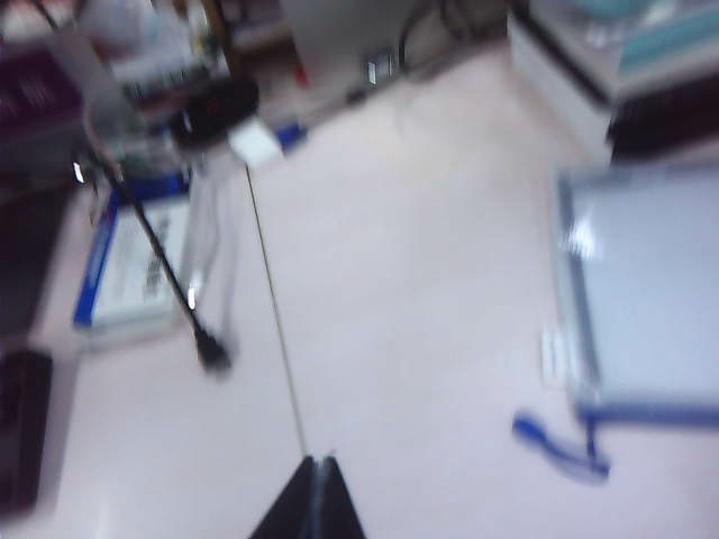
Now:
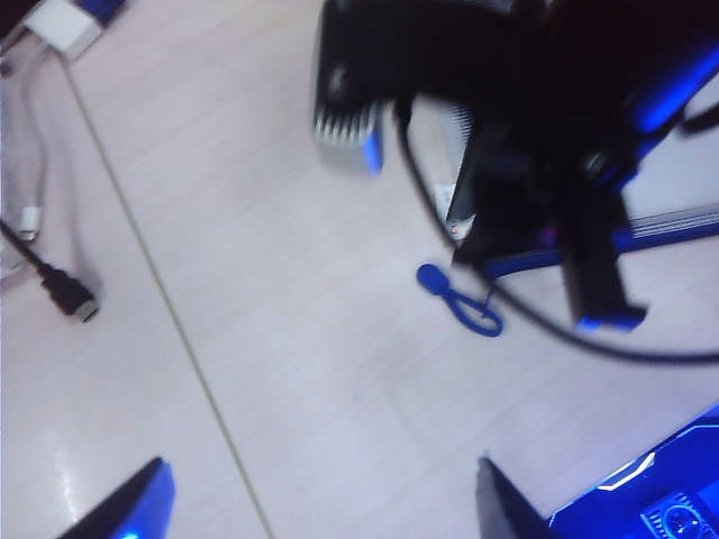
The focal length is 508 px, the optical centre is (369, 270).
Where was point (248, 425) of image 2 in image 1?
hidden
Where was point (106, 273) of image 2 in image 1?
[244, 345]
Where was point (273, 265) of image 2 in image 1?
[383, 368]
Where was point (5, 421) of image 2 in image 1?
[131, 452]
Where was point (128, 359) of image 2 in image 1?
[245, 422]
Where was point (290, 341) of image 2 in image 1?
[386, 440]
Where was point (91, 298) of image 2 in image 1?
[227, 358]
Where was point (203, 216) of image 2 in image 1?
[333, 314]
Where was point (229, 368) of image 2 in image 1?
[329, 451]
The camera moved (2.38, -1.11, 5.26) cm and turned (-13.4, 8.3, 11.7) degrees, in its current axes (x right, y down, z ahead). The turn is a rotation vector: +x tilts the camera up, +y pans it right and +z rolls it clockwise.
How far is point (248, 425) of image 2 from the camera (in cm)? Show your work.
Match in image 1: hidden, so can't triangulate
Depth by eye ≈ 30.2 cm
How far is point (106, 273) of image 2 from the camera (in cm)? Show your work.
Match in image 1: (244, 345)
Lens distortion: small
Corrected for the turn = (244, 345) rotated by (13.4, -8.3, -11.7) degrees = (171, 259)
Disparity in x = 171 − 106 = 65 px
Pixels from centre = 171 − 369 = -198 px
Depth = (focal length × move right − pixels from centre × move ahead) ÷ disparity = (508 × 2.38 − (-198) × 5.26) ÷ 65 = (1209.04 − (-1041.48)) ÷ 65 = 2250.52 ÷ 65 = 34.6 cm
